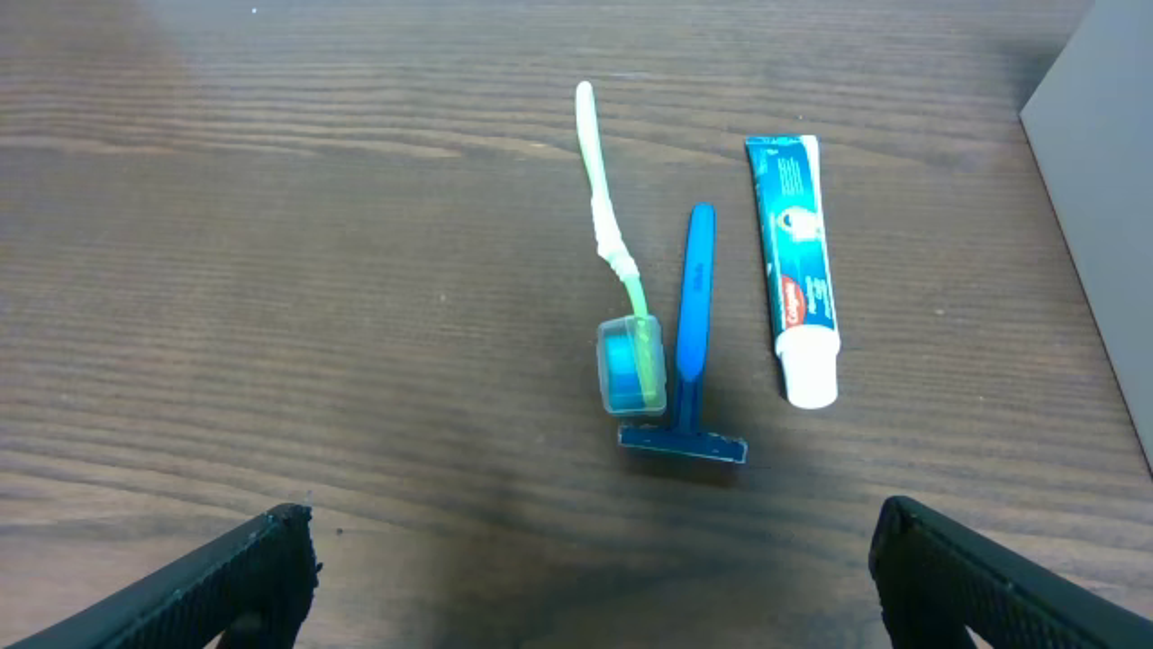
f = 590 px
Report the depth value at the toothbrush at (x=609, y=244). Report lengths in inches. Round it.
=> Roughly 10 inches
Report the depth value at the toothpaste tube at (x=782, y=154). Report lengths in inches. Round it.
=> Roughly 10 inches
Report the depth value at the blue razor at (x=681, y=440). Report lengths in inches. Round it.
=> Roughly 8 inches
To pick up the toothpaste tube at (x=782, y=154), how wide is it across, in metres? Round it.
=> Roughly 0.02 metres
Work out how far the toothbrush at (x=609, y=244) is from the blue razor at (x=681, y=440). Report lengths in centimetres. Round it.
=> Roughly 9 centimetres
